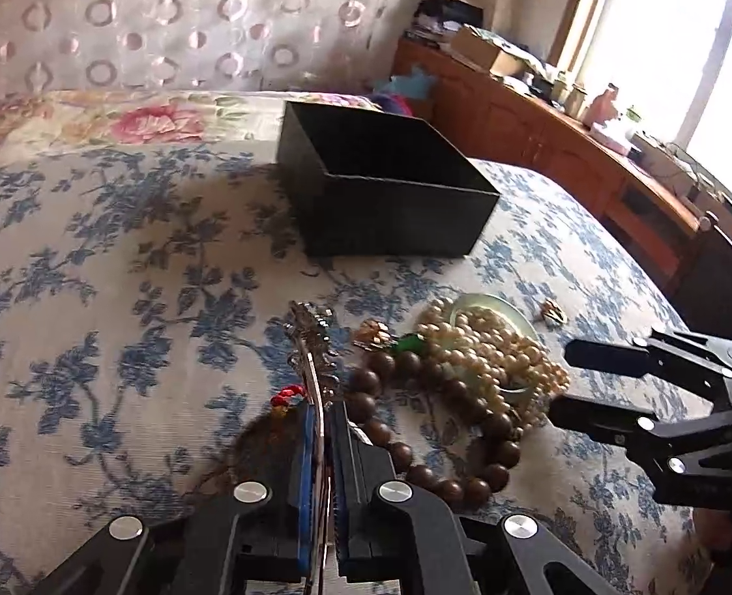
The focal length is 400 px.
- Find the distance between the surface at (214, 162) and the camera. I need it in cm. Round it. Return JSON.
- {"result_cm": 30}
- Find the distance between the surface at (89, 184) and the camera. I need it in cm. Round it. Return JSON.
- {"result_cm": 24}
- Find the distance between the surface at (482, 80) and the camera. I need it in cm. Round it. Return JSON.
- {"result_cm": 159}
